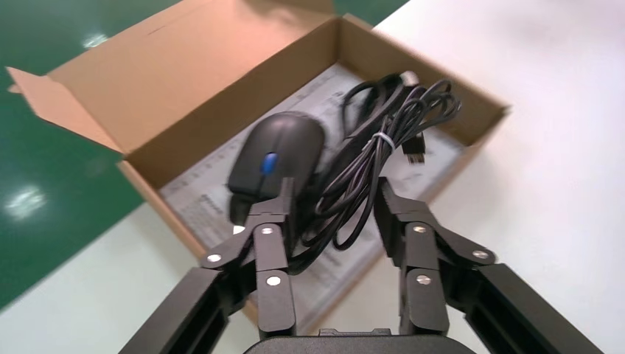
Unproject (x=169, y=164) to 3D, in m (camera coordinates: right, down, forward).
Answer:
(-0.125, -0.015, 0.279)

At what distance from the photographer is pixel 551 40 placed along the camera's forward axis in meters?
0.37

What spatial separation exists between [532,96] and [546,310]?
0.32 meters

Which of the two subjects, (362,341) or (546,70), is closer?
(362,341)

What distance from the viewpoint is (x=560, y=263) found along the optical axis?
24.1 centimetres

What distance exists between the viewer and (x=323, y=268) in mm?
247

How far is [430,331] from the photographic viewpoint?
0.08 m

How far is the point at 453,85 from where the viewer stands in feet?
0.87

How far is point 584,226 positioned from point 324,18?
0.29 meters

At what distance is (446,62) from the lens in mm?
353

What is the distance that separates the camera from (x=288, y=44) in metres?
0.30

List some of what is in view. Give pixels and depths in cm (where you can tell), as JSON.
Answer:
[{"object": "tied cable", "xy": [376, 148]}, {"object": "printed sheet", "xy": [199, 199], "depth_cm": 27.8}]

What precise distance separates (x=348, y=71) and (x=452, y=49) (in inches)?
5.03

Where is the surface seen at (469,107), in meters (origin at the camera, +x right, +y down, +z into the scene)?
(0.130, -0.061, 0.266)

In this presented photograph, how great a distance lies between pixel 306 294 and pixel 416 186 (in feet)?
0.42

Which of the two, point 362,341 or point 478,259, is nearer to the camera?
point 362,341

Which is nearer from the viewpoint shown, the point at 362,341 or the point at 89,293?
the point at 362,341

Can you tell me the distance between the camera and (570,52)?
35.6 centimetres
